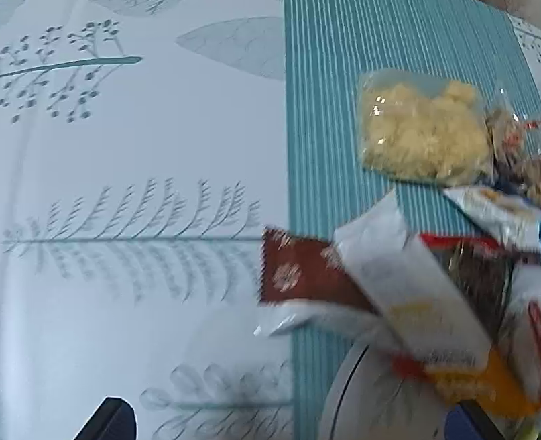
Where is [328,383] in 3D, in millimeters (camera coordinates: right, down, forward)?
(28, 78, 186)

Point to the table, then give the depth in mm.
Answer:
[74,307], 176 mm

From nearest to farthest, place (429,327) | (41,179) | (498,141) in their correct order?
(429,327), (41,179), (498,141)

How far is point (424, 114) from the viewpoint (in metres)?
0.21

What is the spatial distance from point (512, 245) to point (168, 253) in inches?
6.78

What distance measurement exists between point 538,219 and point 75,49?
0.932ft

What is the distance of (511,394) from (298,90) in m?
0.20

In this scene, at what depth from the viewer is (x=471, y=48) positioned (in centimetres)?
29.7

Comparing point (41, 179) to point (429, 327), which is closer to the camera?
point (429, 327)

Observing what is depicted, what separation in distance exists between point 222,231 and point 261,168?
41 millimetres

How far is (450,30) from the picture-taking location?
0.980 ft

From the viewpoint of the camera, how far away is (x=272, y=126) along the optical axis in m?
0.23

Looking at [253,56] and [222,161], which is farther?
[253,56]

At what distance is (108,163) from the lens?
0.20 metres

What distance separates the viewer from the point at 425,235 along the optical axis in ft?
0.65

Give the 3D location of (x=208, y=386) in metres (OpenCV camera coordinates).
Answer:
(-0.029, 0.075, 0.176)

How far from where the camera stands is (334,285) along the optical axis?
186mm

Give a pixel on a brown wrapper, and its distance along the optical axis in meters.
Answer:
(298, 273), 0.187 meters

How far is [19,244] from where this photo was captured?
0.18 meters
